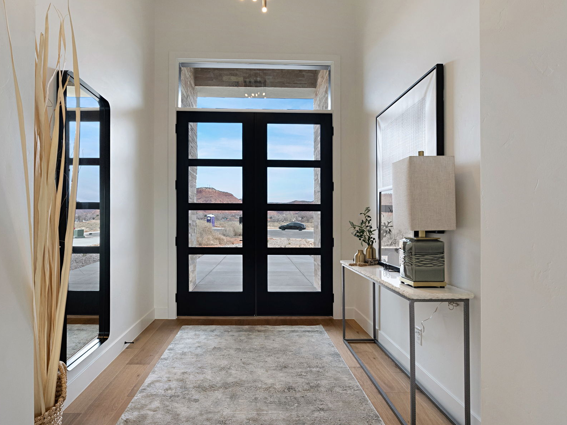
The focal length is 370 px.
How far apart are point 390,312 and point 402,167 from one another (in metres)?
1.42

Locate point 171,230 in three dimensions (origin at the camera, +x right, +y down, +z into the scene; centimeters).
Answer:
(-121, 19, 387)

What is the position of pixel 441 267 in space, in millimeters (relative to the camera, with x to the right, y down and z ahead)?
(840, 293, 2014)

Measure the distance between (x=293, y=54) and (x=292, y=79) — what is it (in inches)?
10.3

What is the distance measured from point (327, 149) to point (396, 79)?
4.10ft

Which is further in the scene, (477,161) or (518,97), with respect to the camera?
(477,161)

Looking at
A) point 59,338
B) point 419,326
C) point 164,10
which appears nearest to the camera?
point 59,338

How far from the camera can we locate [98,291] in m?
2.44

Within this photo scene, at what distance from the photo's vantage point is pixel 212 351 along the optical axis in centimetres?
291

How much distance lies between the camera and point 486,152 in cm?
116

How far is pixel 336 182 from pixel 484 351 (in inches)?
115

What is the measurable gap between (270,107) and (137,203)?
1.75m

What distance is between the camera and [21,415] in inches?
39.3

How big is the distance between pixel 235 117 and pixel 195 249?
149 centimetres

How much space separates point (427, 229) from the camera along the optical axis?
1975 millimetres

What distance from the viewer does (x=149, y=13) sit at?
3.72 meters

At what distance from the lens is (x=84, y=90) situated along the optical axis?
2.24m

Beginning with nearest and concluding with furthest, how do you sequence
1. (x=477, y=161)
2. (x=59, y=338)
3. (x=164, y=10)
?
1. (x=59, y=338)
2. (x=477, y=161)
3. (x=164, y=10)

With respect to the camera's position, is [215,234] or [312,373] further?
[215,234]

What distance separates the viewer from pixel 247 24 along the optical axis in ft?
13.0

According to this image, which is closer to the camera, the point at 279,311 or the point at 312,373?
the point at 312,373

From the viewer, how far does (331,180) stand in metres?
4.02

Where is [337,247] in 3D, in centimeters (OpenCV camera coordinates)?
(58, 37, 400)
